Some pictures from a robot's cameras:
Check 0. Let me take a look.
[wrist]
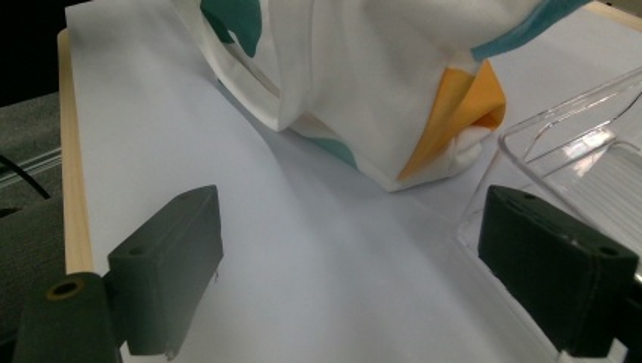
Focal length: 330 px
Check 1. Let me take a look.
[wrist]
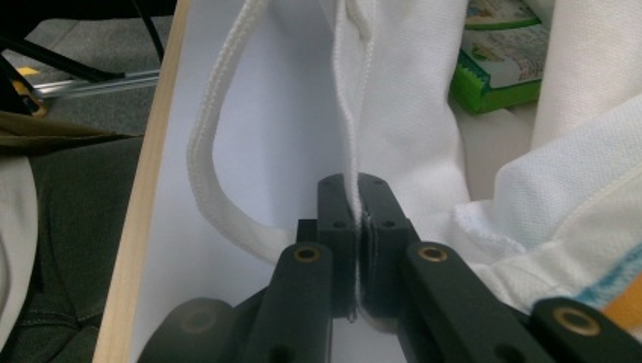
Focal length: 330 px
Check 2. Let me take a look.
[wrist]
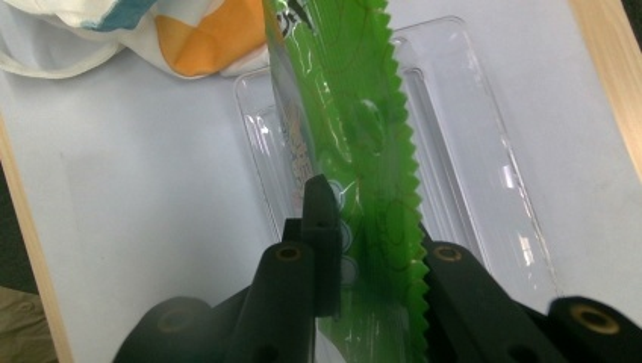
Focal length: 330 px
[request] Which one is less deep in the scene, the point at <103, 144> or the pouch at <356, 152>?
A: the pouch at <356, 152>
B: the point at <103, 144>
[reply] A: the pouch at <356, 152>
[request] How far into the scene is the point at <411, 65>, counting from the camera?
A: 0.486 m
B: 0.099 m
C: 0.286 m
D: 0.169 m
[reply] C: 0.286 m
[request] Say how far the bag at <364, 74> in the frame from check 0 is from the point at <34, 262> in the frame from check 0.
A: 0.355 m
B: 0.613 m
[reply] A: 0.355 m
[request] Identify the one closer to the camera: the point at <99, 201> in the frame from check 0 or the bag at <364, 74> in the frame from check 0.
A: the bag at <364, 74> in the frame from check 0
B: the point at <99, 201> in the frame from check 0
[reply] A: the bag at <364, 74> in the frame from check 0
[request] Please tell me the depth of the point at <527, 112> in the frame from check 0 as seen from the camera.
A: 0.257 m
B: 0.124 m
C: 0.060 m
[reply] A: 0.257 m
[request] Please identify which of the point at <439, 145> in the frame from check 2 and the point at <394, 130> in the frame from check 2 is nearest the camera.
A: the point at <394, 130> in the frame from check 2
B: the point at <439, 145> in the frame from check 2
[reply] A: the point at <394, 130> in the frame from check 2
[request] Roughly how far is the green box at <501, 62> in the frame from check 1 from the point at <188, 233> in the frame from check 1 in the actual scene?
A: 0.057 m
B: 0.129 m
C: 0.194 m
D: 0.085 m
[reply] C: 0.194 m
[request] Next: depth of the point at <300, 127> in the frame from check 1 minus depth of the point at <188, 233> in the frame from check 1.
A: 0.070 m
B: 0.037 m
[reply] B: 0.037 m
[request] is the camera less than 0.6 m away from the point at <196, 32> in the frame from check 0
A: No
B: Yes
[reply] B: Yes
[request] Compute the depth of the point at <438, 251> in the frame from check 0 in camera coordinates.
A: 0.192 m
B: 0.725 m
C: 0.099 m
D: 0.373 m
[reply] A: 0.192 m
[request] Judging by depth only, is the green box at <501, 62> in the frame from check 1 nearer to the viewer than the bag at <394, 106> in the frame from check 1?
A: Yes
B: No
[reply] B: No
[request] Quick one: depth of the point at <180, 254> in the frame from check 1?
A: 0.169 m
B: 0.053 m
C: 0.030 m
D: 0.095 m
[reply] A: 0.169 m
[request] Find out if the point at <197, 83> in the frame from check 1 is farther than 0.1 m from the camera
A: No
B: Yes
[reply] B: Yes
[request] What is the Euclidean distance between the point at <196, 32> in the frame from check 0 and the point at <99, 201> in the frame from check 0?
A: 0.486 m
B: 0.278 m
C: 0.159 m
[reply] C: 0.159 m
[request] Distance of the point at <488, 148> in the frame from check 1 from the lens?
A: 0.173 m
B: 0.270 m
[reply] A: 0.173 m
